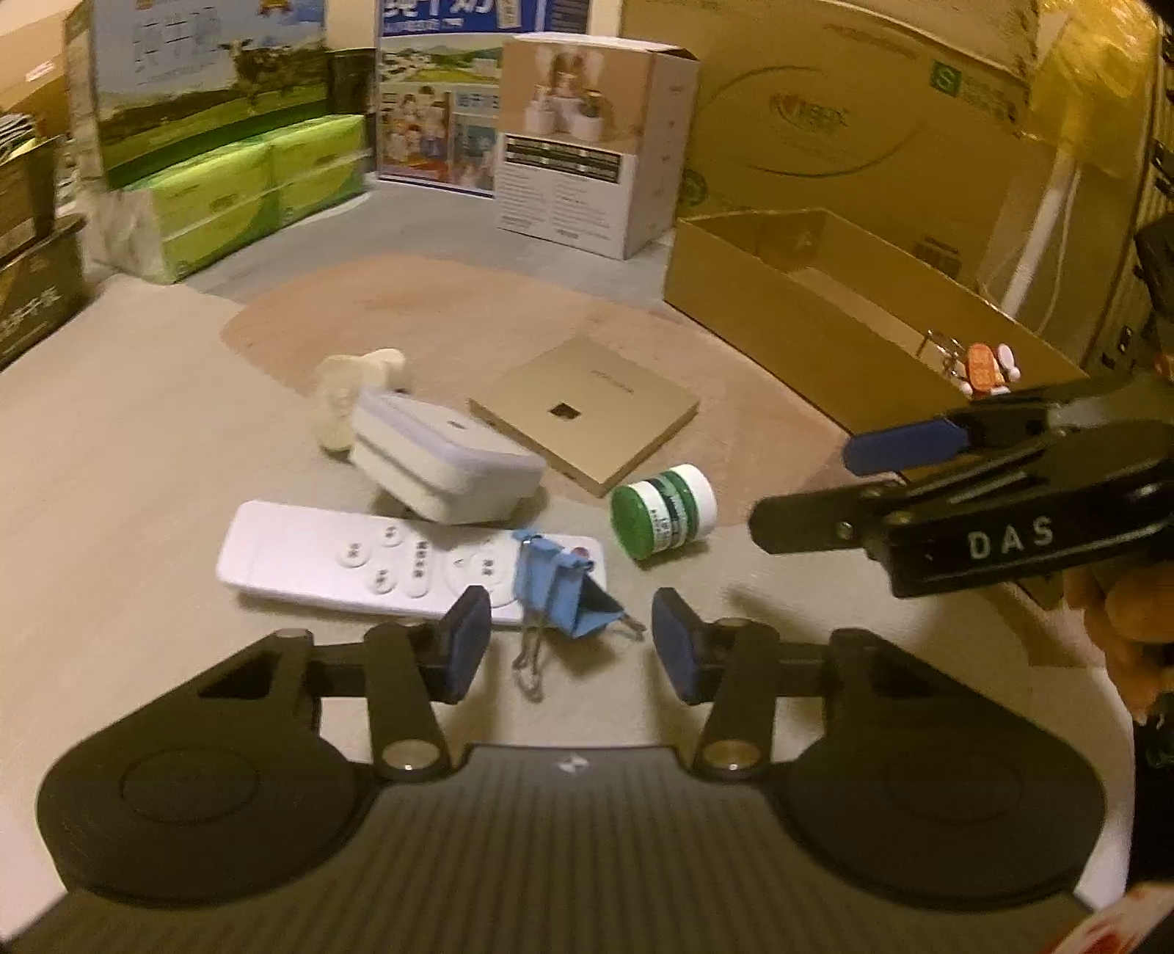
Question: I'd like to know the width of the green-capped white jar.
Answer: 42 mm

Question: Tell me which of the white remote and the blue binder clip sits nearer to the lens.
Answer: The blue binder clip is closer.

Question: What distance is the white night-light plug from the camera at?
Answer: Maybe 174 mm.

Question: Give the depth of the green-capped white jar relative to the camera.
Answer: The green-capped white jar sits about 202 mm away.

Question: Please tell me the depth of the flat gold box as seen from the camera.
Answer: That's 268 mm.

